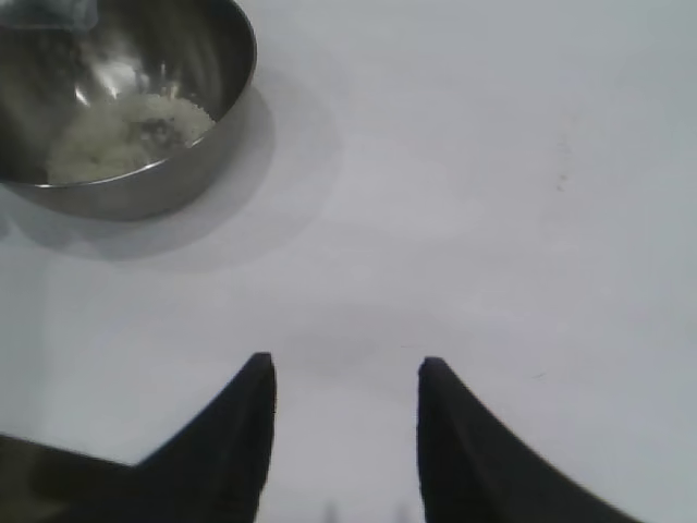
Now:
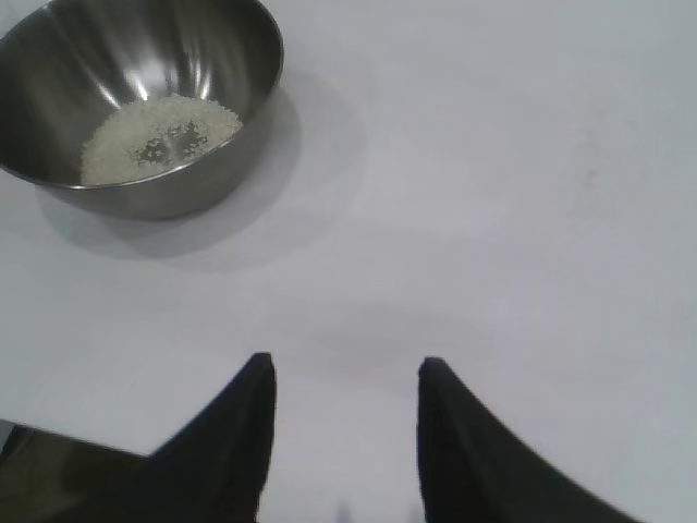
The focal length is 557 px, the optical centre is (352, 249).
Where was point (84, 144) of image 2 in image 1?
[52, 143]
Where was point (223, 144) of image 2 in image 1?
[195, 142]
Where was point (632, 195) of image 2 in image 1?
[601, 194]
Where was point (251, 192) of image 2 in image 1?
[224, 191]
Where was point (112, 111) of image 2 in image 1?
[82, 109]
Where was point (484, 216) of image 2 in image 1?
[457, 215]
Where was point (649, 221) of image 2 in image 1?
[618, 219]
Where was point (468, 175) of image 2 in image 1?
[442, 175]
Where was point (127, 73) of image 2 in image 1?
[98, 71]
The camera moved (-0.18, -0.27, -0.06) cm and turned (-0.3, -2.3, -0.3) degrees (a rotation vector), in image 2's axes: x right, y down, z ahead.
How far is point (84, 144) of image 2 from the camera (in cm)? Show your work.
In image 1: (52, 143)
Lens distortion: small
Corrected for the turn = (52, 143) rotated by (0.3, 2.3, 0.3) degrees = (81, 141)
Disparity in x = 81 - 84 = -3 px, too small to triangulate
Depth ≈ 42.4 cm
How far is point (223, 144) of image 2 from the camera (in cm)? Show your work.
In image 1: (195, 142)
Lens distortion: small
Corrected for the turn = (195, 142) rotated by (0.3, 2.3, 0.3) degrees = (219, 139)
Disparity in y = 139 - 144 = -5 px, too small to triangulate
Depth ≈ 33.6 cm
